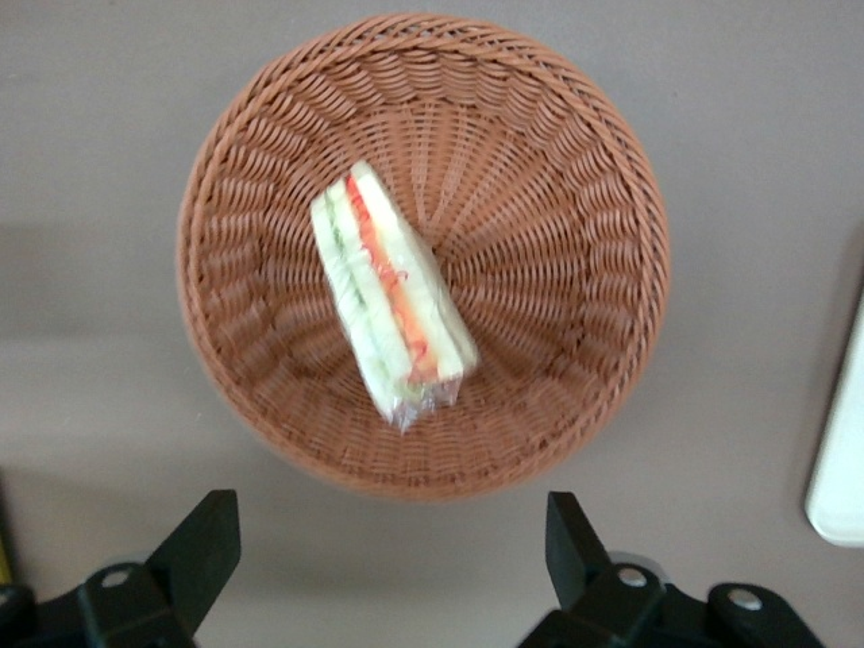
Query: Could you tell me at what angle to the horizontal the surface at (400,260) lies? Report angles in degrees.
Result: 42 deg.
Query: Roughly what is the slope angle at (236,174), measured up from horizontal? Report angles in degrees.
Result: 63 deg.
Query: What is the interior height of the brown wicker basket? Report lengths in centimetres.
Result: 4.4 cm.
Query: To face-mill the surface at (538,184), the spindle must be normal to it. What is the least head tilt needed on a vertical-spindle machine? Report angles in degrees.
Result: 7 deg.
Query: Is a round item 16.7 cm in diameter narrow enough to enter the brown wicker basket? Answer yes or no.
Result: Yes.
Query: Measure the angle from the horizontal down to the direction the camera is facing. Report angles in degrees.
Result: 73 deg.
